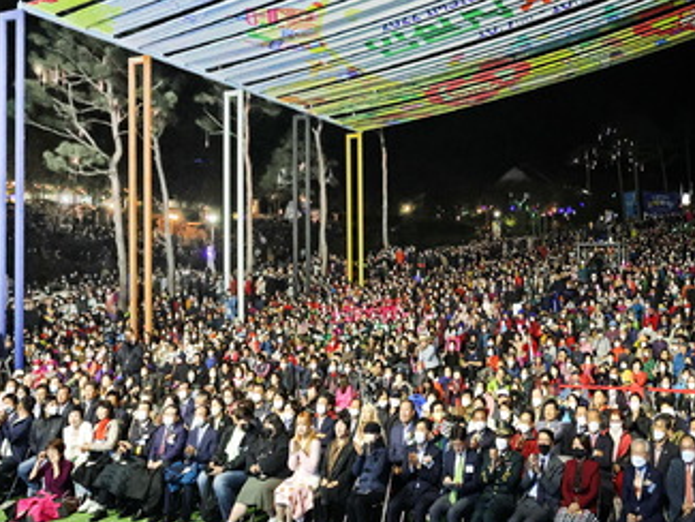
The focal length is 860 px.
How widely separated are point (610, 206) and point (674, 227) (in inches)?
1376

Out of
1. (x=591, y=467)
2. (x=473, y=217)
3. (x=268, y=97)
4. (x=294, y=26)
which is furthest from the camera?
(x=473, y=217)

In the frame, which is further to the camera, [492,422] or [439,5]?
[439,5]

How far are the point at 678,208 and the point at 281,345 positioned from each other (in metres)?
39.8

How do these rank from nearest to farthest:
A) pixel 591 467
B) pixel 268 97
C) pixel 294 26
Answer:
pixel 591 467 < pixel 294 26 < pixel 268 97

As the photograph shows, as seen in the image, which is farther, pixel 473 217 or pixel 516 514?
pixel 473 217

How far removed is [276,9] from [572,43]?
6.24 metres

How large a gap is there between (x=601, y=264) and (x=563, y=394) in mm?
11590

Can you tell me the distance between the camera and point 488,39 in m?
14.8

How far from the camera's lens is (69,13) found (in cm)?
1277

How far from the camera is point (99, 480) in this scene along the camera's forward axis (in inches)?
338

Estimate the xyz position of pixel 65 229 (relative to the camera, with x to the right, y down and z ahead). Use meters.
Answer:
(-13.05, -1.47, 39.65)

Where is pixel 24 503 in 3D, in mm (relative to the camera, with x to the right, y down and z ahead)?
(-3105, 2326, 8383)

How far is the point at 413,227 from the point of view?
220ft

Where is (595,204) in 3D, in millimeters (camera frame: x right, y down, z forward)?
(20132, -4646, 69323)

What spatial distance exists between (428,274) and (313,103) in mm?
7572

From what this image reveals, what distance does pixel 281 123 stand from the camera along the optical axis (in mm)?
39418

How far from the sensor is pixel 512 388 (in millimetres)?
11156

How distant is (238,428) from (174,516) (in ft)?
3.35

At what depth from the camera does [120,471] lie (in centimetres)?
859

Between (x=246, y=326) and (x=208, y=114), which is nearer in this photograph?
(x=246, y=326)

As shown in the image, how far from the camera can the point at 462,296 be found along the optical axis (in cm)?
1937

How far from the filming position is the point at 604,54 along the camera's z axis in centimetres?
1742
